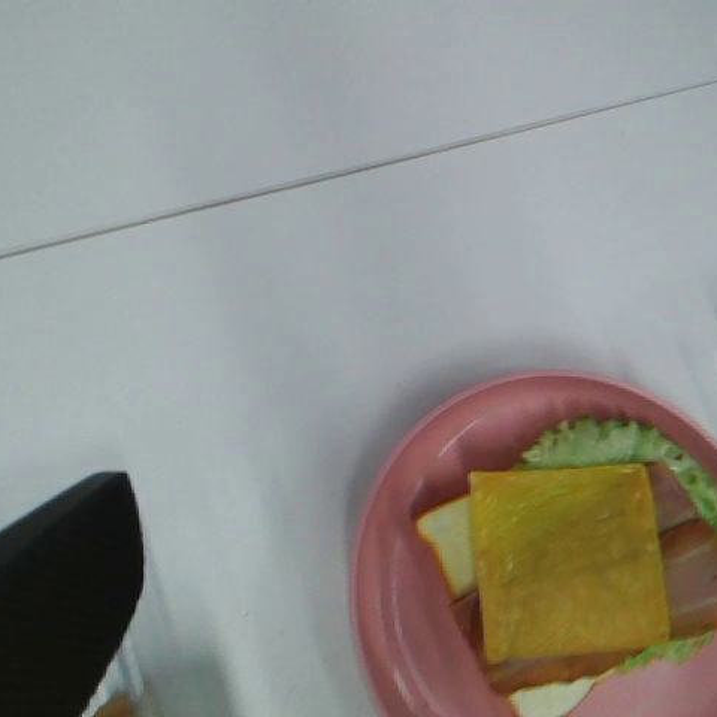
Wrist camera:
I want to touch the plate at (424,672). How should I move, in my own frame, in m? 0.003 metres left, 0.202 metres down and 0.165 metres forward
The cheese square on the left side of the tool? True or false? False
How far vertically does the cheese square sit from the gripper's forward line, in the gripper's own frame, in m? 0.153 metres down
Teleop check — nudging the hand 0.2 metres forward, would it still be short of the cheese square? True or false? False
